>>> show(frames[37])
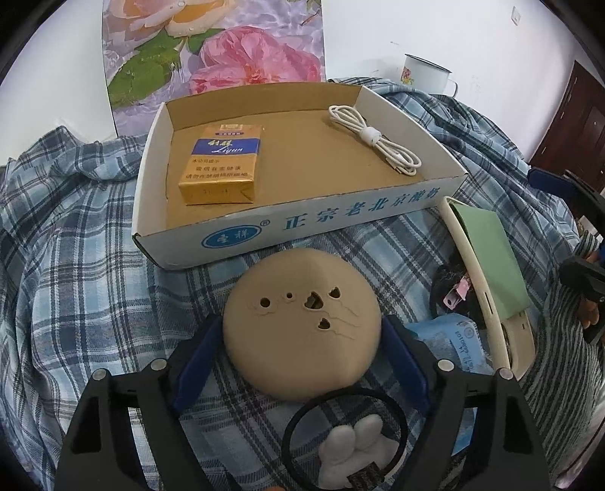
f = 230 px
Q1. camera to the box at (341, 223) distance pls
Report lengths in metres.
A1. 0.15 m

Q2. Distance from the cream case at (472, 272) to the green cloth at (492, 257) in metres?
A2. 0.03 m

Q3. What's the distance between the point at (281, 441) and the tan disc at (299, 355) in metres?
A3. 0.05 m

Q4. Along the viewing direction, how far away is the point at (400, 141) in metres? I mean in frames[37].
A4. 0.22 m

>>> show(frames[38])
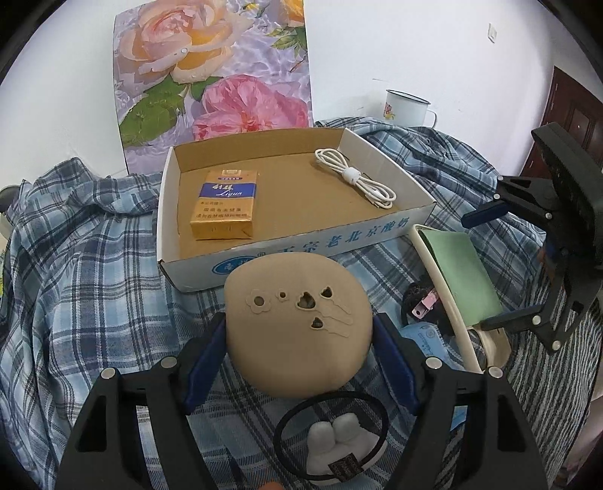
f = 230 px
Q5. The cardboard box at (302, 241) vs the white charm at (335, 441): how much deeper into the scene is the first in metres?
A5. 0.06 m

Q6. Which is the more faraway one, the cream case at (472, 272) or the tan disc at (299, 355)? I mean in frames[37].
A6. The cream case

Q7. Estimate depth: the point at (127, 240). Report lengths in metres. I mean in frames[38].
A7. 0.19 m

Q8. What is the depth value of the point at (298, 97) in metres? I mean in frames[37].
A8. 0.23 m

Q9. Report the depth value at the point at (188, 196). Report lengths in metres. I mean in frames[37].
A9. 0.14 m

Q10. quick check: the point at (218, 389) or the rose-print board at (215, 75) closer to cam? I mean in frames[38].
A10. The point at (218, 389)

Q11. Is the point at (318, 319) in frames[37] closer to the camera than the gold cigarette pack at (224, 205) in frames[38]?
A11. Yep

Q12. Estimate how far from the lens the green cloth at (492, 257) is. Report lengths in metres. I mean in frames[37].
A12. 0.13 m

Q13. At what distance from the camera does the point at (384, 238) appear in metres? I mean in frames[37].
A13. 0.16 m

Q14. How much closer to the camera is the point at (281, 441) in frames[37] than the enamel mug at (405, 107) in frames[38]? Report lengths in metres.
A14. 0.30 m

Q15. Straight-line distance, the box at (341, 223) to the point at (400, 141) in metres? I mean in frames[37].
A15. 0.15 m

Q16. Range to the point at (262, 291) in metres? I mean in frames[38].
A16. 0.11 m

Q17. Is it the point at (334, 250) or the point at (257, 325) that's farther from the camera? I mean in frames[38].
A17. The point at (334, 250)

